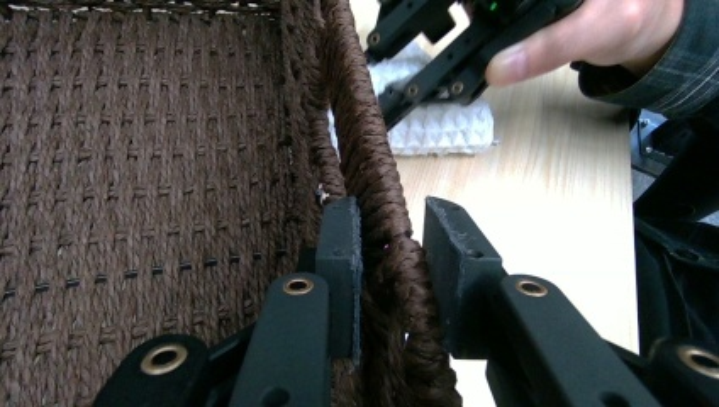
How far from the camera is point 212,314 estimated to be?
184 millimetres

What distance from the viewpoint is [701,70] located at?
0.735 feet

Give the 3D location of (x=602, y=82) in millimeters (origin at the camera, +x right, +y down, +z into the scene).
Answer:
(169, -84, 253)

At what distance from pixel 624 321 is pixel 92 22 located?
39.7cm

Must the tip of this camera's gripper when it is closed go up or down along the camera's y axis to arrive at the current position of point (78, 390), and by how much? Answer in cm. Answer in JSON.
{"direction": "down", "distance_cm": 7.5}

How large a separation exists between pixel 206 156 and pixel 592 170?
11.03 inches

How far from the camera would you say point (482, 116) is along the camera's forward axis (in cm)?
23.5

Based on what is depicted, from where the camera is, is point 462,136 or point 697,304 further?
point 697,304

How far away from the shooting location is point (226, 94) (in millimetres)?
240

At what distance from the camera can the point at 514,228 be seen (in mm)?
244

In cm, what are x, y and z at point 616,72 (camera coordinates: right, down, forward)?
(17.4, -8.9, 24.7)

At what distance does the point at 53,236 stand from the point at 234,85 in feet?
0.437

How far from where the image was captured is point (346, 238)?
0.084 meters

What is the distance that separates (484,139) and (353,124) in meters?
0.142

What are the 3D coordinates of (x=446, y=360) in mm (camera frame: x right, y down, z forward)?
(19, 34, 79)

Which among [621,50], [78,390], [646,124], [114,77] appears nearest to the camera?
[78,390]

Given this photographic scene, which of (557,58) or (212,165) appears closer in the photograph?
(557,58)

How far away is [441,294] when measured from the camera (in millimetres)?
82

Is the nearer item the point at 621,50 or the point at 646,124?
the point at 621,50

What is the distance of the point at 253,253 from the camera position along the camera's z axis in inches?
7.90

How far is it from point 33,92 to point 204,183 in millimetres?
121

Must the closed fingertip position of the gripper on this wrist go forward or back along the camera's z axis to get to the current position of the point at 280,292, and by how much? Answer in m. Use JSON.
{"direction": "back", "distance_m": 0.044}

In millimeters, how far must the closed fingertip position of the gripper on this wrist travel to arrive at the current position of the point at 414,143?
129

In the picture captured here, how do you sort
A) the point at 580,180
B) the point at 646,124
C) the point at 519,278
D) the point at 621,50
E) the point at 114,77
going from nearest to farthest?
the point at 519,278, the point at 621,50, the point at 114,77, the point at 580,180, the point at 646,124

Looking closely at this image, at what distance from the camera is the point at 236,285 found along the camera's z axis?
0.631ft

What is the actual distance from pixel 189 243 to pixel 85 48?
0.156 m

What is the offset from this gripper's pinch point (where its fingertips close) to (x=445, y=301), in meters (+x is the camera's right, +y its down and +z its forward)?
(0.009, 0.014, -0.033)
